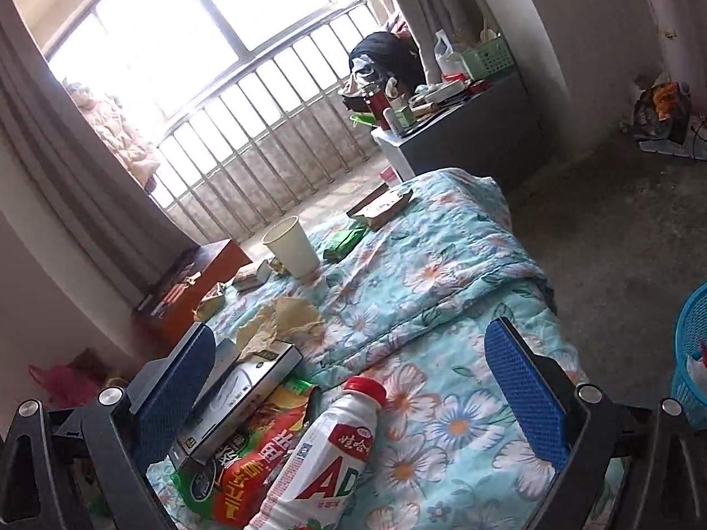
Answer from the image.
If a cord tied at the lens exactly reached the white paper cup, would it be too short for the white strawberry-milk bottle at (315, 488)?
No.
Suppose a person claims the white paper cup is farther from the lens than the white strawberry-milk bottle at (315, 488). Is that person wrong or right?
Right.
